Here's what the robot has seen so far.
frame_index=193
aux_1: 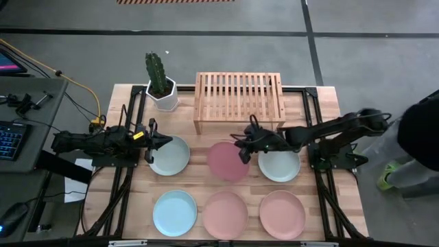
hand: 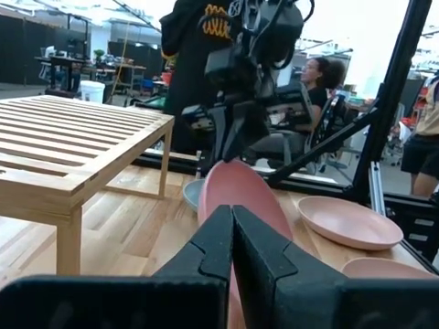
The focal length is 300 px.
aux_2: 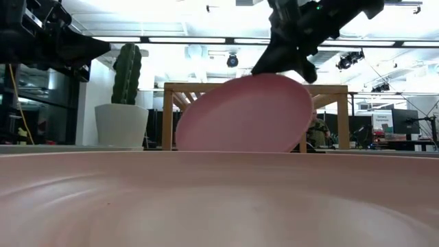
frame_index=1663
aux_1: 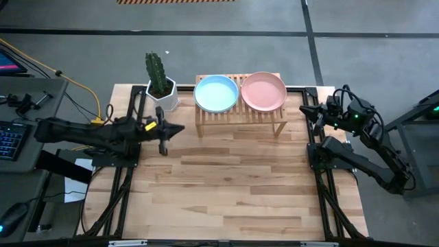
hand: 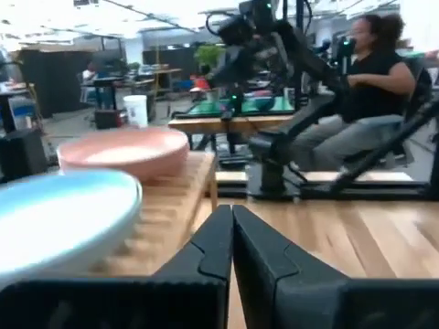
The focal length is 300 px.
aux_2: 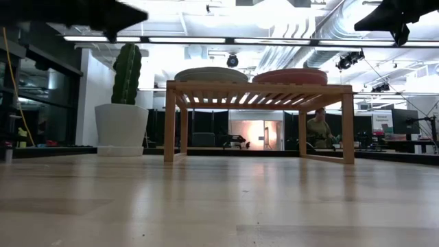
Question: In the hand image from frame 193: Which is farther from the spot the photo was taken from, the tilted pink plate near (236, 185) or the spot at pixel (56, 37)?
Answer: spot at pixel (56, 37)

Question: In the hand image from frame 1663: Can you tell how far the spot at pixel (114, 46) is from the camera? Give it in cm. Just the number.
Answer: 460.5

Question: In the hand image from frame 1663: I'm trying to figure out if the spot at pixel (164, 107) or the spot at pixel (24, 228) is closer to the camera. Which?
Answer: spot at pixel (24, 228)

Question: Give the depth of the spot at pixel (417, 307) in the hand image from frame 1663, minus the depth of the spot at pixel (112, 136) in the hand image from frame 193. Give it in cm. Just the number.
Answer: -30.5

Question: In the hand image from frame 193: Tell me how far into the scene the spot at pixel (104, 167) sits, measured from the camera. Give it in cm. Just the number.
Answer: 24.1

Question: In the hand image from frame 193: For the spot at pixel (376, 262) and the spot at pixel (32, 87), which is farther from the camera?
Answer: spot at pixel (32, 87)

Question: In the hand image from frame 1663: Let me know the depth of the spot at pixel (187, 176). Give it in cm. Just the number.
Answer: 43.0

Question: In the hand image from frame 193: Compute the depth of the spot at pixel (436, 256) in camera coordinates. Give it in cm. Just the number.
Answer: 82.0

